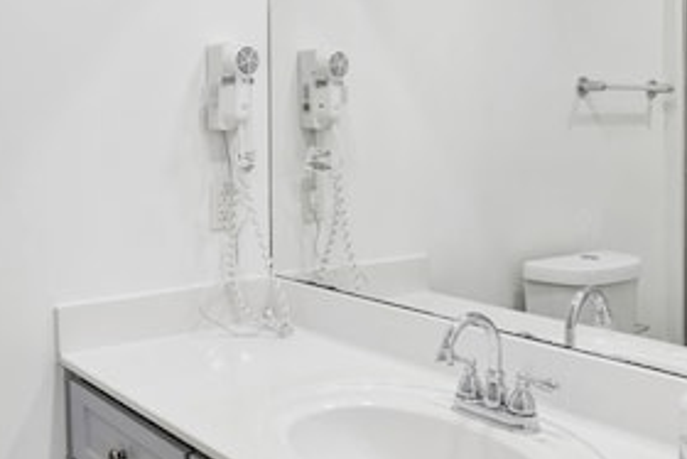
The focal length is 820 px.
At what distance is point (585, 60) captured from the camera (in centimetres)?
146

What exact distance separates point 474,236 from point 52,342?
90 cm

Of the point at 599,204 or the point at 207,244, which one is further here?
the point at 207,244

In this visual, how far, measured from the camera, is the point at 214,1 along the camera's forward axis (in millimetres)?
1859

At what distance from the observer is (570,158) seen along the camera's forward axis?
59.1 inches

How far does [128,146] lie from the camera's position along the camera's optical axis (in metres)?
1.75

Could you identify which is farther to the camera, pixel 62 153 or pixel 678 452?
pixel 62 153

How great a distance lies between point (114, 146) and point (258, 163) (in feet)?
1.28

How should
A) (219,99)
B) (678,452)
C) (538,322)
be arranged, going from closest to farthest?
(678,452) → (538,322) → (219,99)

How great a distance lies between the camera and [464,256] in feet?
5.62

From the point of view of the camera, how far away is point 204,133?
1875mm

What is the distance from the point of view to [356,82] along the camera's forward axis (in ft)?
6.16

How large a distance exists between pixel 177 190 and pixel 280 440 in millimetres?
715

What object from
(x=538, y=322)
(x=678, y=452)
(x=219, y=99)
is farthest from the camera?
(x=219, y=99)

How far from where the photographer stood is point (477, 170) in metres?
1.67

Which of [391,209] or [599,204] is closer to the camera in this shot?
[599,204]

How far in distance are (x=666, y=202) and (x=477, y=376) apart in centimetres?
43

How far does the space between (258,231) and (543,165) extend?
0.74 metres

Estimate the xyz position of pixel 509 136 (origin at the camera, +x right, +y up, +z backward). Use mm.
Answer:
(311, 184, -1608)

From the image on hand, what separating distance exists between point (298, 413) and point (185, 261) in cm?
55

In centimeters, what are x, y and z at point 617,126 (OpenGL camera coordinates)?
(45, 18, -144)

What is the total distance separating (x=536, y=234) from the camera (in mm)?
1573

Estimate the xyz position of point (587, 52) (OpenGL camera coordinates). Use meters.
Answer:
(0.42, 0.31, -1.46)
